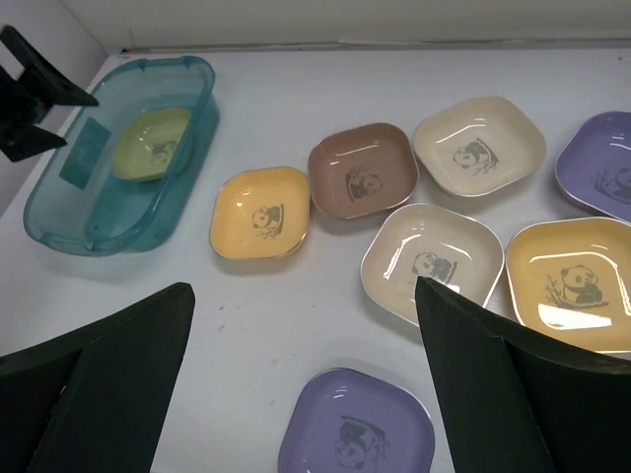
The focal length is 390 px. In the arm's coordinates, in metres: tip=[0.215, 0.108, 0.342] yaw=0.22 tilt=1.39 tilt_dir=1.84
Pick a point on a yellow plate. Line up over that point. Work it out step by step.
Yellow plate: pixel (261, 206)
Where the gripper would land: (388, 395)
Error right in the image ≈ -0.161 m
Error up in the image ≈ 0.269 m
Image right, in the arm's axes = (cos(yaw), sin(yaw)) = (cos(0.22), sin(0.22)) = (0.976, 0.218)
Image up, in the arm's axes = (-sin(yaw), cos(yaw)) = (-0.218, 0.976)
Move = error right × image right + error up × image up = -0.161 × (0.976, 0.218) + 0.269 × (-0.218, 0.976) = (-0.216, 0.227) m
Goal = tip + move = (0.215, 0.108) + (-0.216, 0.227) = (-0.001, 0.335) m
Length of the move = √((-0.216)² + 0.227²) = 0.313 m
Lined up to begin with (within 0.02 m)? 0.313 ≥ 0.02, so no
